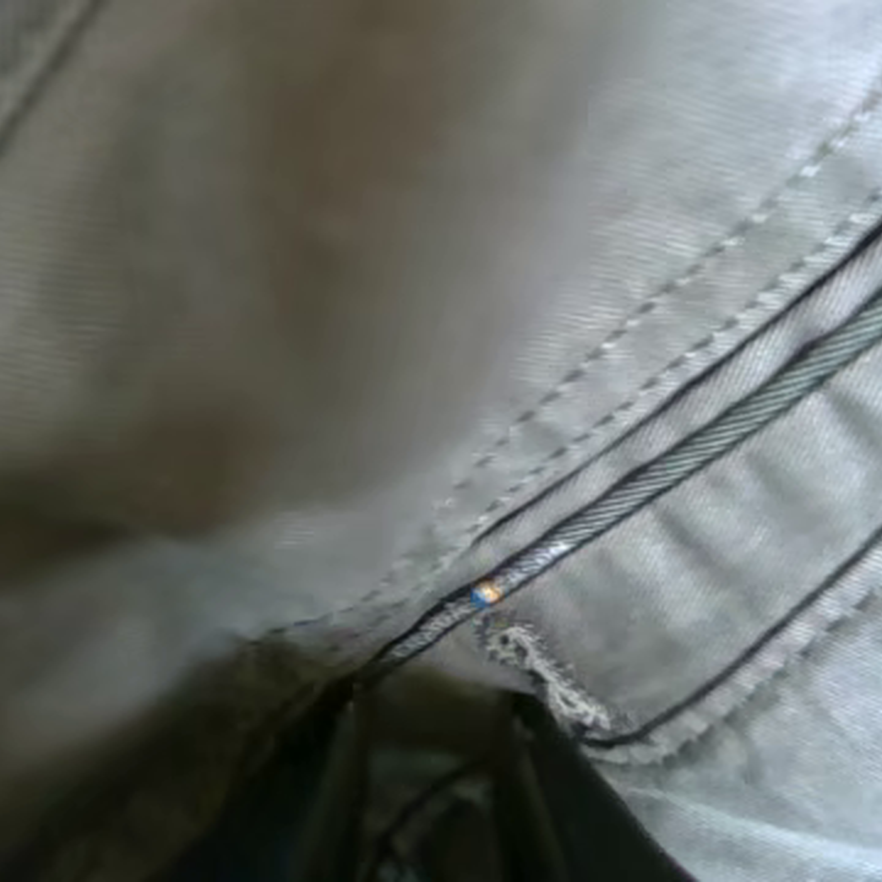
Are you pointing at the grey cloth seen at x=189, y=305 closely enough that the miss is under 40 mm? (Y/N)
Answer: N.
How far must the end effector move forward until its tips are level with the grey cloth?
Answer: Roughly 17 mm.
